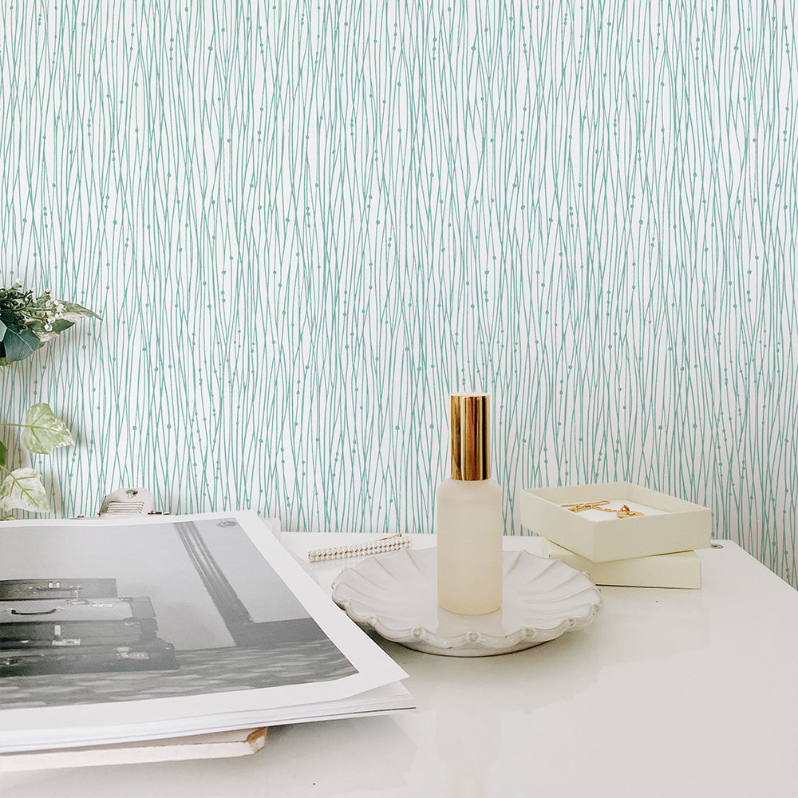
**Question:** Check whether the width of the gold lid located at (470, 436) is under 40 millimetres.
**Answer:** Yes

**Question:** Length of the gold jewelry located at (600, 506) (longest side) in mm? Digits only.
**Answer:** 52

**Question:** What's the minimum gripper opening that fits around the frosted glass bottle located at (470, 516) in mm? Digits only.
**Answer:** 32

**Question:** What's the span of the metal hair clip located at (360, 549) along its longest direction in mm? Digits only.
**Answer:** 64

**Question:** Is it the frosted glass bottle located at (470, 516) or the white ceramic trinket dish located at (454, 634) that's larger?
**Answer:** white ceramic trinket dish

